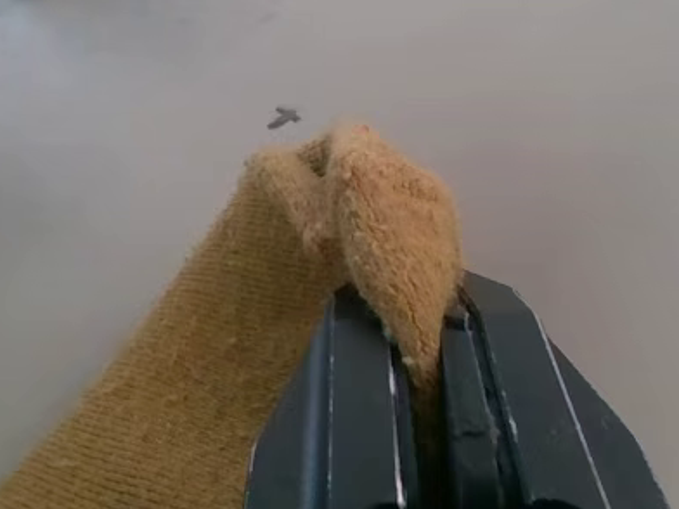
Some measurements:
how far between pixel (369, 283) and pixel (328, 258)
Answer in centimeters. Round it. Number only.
2

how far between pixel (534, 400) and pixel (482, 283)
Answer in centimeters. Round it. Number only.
2

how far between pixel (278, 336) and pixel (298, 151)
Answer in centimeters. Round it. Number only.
3

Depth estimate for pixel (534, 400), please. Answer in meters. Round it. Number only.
0.06

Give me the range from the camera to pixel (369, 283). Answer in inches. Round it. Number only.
3

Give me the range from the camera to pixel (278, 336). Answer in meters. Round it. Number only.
0.10

